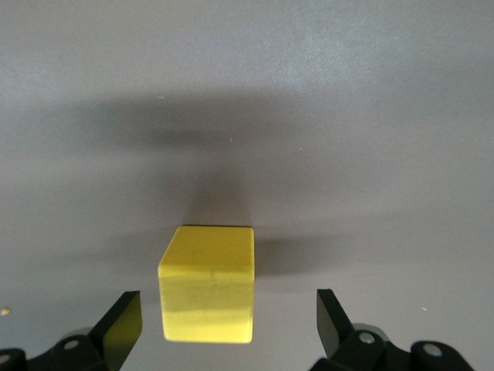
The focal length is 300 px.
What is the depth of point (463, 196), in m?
0.181
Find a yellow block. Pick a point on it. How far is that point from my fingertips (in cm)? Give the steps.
Where the fingertips would meet: pixel (229, 295), depth ≈ 16.4 cm
Yellow block: pixel (206, 264), depth ≈ 14.8 cm
Forward = object depth - fingertip depth = 14.8 - 16.4 = -1.6 cm
Right of the fingertips ≈ -1.0 cm
Down from the fingertips ≈ -2.1 cm
Total distance = √(forward² + right² + down²) = √((-1.6)² + (-1.0)² + (-2.1)²) = 2.8 cm
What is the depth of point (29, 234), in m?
0.190
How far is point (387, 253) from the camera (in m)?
0.193
